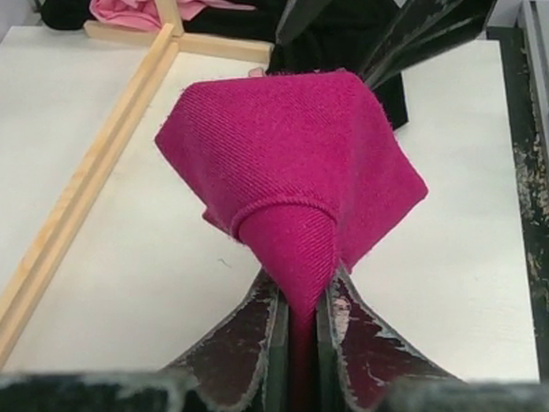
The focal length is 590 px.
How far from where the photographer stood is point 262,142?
12.5 centimetres

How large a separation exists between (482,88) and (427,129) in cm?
10.4

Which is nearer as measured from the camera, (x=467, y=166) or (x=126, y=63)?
(x=467, y=166)

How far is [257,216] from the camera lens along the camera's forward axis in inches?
4.74

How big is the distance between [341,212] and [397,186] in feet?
0.098

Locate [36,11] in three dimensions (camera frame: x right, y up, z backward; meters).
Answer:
(-0.367, 0.301, -0.931)

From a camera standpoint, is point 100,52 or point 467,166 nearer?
point 467,166

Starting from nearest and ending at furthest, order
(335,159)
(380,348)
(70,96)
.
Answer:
(380,348) → (335,159) → (70,96)

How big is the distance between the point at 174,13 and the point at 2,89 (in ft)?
0.836

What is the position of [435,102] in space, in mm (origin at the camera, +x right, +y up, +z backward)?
(202, 129, -725)

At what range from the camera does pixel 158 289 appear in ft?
2.011

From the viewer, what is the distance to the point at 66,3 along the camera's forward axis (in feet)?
2.698

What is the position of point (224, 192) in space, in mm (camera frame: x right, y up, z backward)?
(-10, 3, -129)

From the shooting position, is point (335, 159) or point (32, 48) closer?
point (335, 159)

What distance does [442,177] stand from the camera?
660 millimetres

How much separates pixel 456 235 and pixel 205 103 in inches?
20.69

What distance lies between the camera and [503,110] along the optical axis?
27.88 inches

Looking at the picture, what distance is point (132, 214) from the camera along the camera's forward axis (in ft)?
2.195

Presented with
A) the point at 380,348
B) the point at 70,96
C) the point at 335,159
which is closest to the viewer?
the point at 380,348

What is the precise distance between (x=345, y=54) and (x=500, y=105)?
0.669 ft

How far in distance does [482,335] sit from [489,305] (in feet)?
0.107

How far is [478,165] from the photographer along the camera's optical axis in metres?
0.664

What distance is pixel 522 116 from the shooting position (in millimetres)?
705
